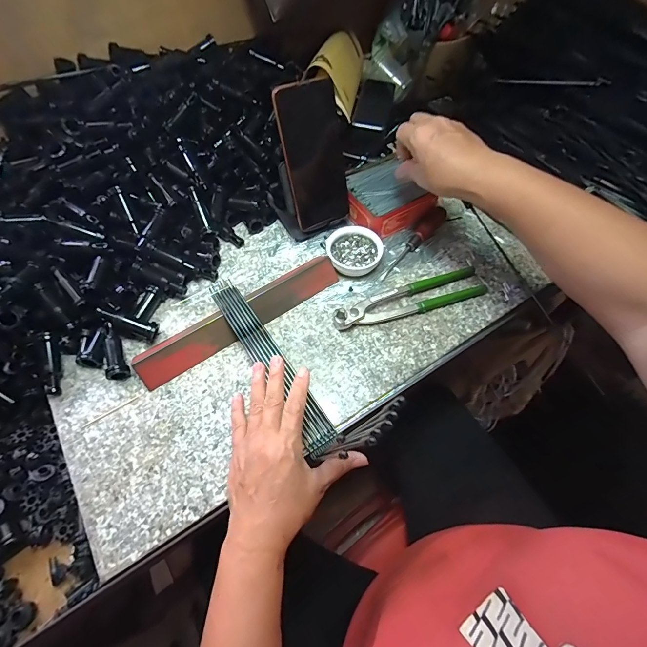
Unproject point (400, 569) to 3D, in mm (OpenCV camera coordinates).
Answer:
(92, 294, 432)

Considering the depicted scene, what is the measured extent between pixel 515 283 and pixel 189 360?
42.6cm

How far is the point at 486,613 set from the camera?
243 mm

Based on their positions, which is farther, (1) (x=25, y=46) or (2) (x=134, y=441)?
(1) (x=25, y=46)

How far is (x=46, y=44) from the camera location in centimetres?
48.8

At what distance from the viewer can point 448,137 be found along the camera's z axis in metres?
0.380

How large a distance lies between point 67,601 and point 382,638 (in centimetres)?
28.0

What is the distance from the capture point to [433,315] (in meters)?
0.455

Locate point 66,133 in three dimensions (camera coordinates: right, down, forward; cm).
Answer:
(-33.9, -25.0, 47.6)

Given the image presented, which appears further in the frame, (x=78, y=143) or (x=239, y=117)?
(x=239, y=117)

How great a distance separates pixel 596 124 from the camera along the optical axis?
507 millimetres

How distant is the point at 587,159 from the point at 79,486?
0.752m

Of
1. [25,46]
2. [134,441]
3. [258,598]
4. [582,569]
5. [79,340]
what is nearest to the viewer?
[582,569]

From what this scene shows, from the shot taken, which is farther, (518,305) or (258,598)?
(518,305)

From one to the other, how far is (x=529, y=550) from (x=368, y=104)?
0.607 metres

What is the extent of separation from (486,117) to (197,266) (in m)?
0.508

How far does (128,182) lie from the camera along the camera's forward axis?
472 mm

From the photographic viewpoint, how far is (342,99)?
1.876 feet

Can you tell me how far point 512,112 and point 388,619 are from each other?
69.4 cm

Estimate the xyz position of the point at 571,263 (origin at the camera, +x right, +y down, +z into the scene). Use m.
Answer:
(0.226, -0.055, 0.329)

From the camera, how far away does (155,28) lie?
20.93 inches

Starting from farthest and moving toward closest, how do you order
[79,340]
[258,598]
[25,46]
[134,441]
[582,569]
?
[25,46]
[79,340]
[134,441]
[258,598]
[582,569]

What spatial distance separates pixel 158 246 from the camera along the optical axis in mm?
453
